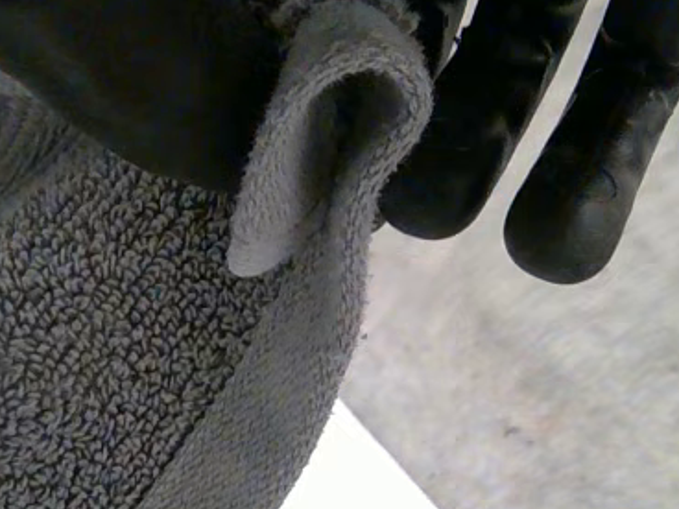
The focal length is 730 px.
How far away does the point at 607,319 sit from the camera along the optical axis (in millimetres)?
612

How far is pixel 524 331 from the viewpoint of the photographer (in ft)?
2.090

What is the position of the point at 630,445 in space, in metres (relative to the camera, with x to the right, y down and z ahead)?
(0.249, 0.164, 0.616)

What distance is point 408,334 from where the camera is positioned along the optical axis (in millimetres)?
674

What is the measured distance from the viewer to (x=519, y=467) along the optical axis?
0.651 m

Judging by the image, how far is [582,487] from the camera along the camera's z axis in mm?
634

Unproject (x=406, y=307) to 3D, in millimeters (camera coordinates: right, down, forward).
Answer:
(62, 49, 671)

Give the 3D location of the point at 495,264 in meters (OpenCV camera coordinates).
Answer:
(0.136, 0.009, 0.639)

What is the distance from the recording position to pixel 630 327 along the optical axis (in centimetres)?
60.6

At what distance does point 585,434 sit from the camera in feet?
2.060

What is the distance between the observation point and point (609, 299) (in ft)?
2.001

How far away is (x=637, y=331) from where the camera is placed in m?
0.605
